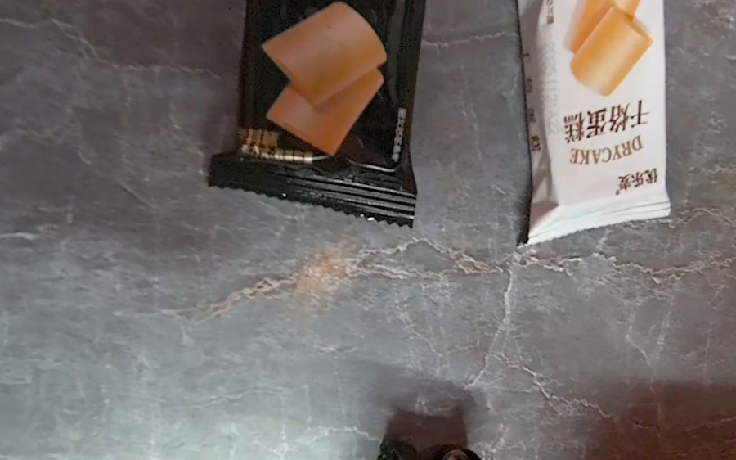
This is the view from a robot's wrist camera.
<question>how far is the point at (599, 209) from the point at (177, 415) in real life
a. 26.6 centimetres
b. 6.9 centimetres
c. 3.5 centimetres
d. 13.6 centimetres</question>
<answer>d. 13.6 centimetres</answer>
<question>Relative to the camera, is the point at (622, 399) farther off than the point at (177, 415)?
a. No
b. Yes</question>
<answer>b. Yes</answer>
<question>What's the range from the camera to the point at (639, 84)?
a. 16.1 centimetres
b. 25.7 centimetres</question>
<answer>a. 16.1 centimetres</answer>
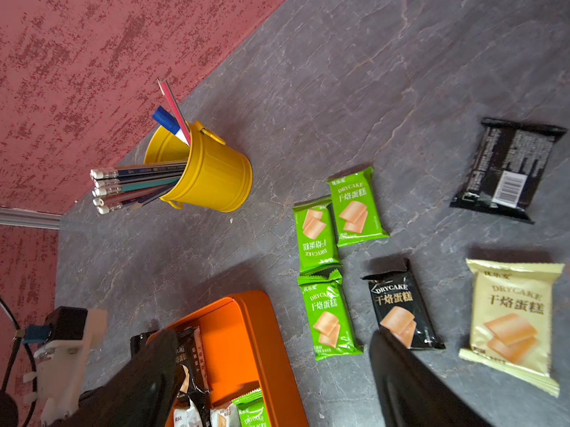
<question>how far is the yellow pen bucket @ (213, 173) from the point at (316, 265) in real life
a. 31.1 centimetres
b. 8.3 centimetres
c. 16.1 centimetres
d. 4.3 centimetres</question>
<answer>c. 16.1 centimetres</answer>
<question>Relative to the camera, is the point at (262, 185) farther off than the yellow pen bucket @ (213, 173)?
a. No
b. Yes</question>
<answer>b. Yes</answer>
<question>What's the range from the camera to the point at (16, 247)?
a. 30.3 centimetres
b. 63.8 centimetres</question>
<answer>b. 63.8 centimetres</answer>
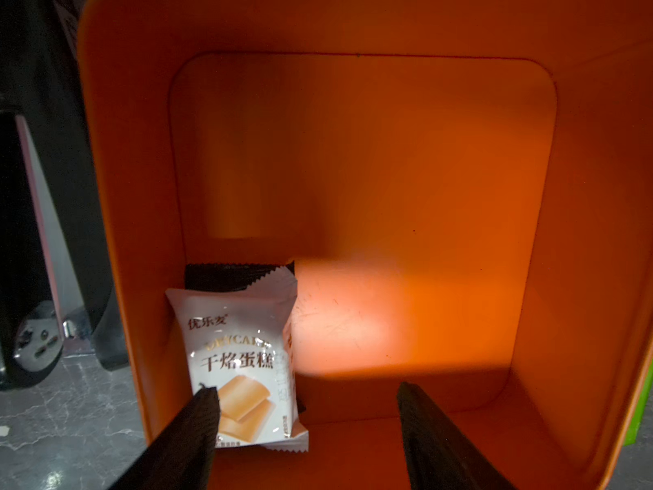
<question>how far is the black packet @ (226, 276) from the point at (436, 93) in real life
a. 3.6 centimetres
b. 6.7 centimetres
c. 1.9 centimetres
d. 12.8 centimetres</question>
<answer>d. 12.8 centimetres</answer>
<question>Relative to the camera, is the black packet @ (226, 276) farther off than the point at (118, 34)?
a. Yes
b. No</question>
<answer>a. Yes</answer>
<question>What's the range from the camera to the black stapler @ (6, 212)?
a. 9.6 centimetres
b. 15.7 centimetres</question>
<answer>a. 9.6 centimetres</answer>
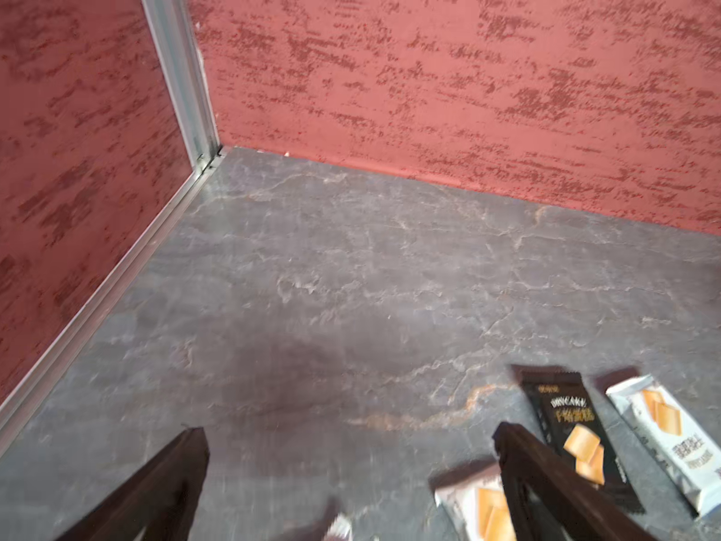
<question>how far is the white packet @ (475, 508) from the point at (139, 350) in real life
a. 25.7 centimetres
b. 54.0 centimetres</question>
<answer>a. 25.7 centimetres</answer>
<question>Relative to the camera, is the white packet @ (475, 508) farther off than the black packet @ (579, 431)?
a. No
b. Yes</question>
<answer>a. No</answer>
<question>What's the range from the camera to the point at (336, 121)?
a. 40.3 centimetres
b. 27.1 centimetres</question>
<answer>a. 40.3 centimetres</answer>
